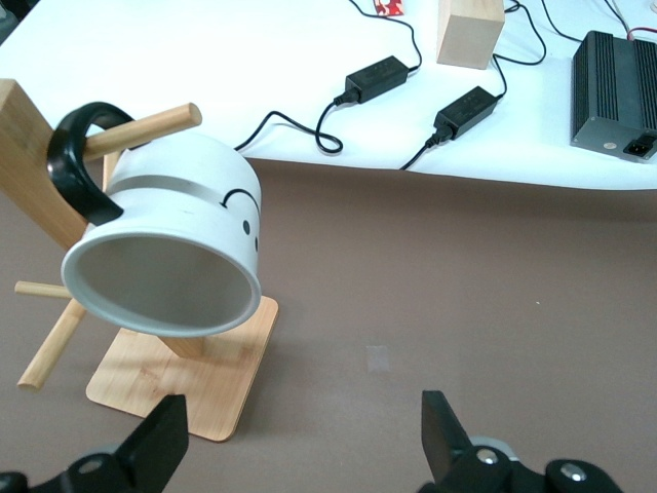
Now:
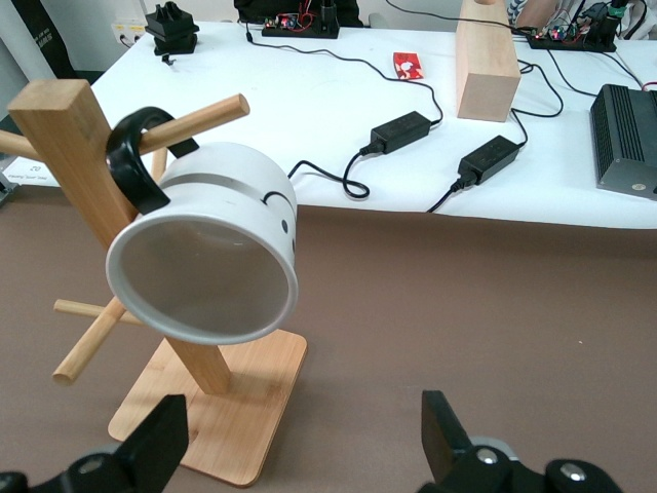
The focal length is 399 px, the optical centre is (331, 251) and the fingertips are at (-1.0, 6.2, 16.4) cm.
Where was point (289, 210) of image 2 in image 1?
[251, 206]
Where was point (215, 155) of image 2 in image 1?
[170, 150]
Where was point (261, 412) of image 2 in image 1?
[234, 374]
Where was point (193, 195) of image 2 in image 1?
[147, 205]
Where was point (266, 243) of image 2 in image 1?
[226, 255]
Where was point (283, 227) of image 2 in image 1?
[245, 229]
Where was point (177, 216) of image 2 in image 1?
[131, 233]
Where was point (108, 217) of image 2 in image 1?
[59, 218]
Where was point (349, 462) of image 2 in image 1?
[318, 417]
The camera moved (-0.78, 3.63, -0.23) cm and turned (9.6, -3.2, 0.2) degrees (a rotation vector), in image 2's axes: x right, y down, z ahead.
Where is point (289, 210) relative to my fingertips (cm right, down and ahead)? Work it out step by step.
Match in image 1: (251, 206)
Lens distortion: small
With the camera's turn undone = (251, 206) rotated by (-9.6, 3.2, -0.2) degrees = (274, 273)
Shift in y = 273 - 210 = 63 px
Pixels from centre = 273 - 251 = 22 px
Depth = (focal length * move down - pixels from centre * move ahead) / shift = (399 * 3.63 - 22 * (-0.23)) / 63 = (1448.37 - (-5.06)) / 63 = 1453.43 / 63 = 23.1 cm
Right of the camera = (x - centre x) * depth / focal length = (289 - 331) * 23.1 / 399 = -2.4 cm
Down from the camera = (y - centre y) * depth / focal length = (210 - 251) * 23.1 / 399 = -2.4 cm
Offset = (right, down, depth) - fingertips = (-2.4, -2.4, 23.1) - (-1.0, 6.2, 16.4) = (-1.4, -8.6, 6.7) cm
Between the fingers? no
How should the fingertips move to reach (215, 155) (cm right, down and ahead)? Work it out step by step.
Match in image 1: (170, 150)
Lens distortion: small
With the camera's turn undone = (170, 150) rotated by (-9.6, 3.2, -0.2) degrees = (199, 221)
Shift in y = 221 - 155 = 66 px
Pixels from centre = 221 - 251 = -30 px
Depth = (focal length * move down - pixels from centre * move ahead) / shift = (399 * 3.63 - (-30) * (-0.23)) / 66 = (1448.37 - 6.9) / 66 = 1441.47 / 66 = 21.8 cm
Right of the camera = (x - centre x) * depth / focal length = (215 - 331) * 21.8 / 399 = -6.3 cm
Down from the camera = (y - centre y) * depth / focal length = (155 - 251) * 21.8 / 399 = -5.2 cm
Offset = (right, down, depth) - fingertips = (-6.3, -5.2, 21.8) - (-1.0, 6.2, 16.4) = (-5.3, -11.4, 5.4) cm
Between the fingers? no
